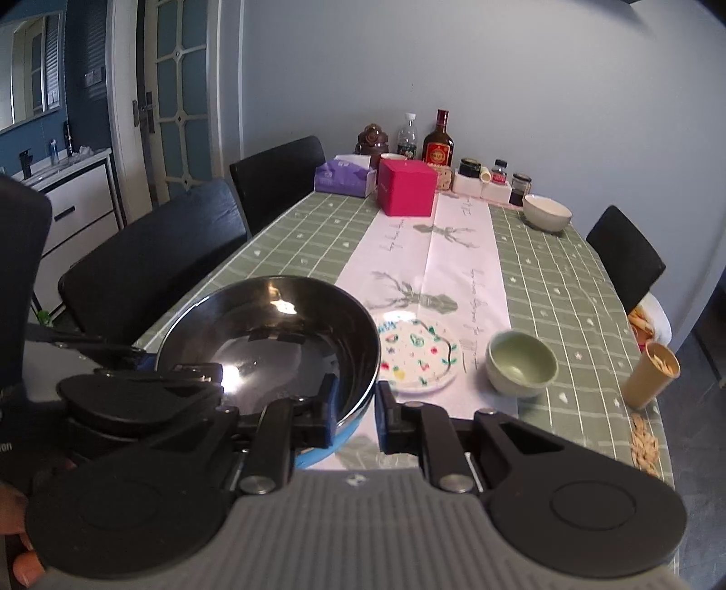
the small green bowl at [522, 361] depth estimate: 41 centimetres
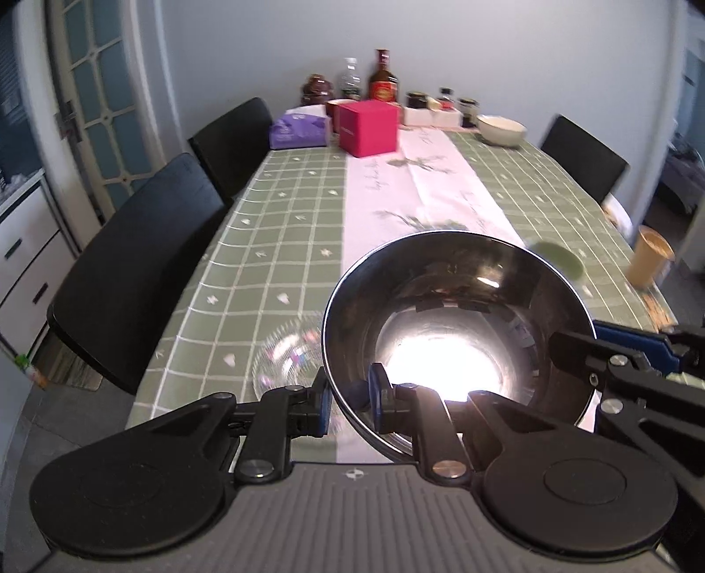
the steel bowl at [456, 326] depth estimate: 17 centimetres
